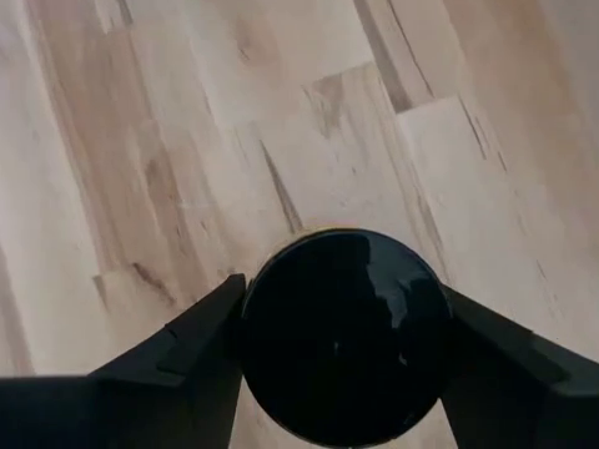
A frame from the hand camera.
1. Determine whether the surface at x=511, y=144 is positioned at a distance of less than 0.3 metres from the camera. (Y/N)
Y
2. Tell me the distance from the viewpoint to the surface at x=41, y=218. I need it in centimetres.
It's 21.7 centimetres away.
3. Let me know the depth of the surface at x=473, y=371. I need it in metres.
Around 0.078 metres.
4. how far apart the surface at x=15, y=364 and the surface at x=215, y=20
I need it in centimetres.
Just about 21.3 centimetres.
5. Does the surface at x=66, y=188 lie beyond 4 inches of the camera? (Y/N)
Y
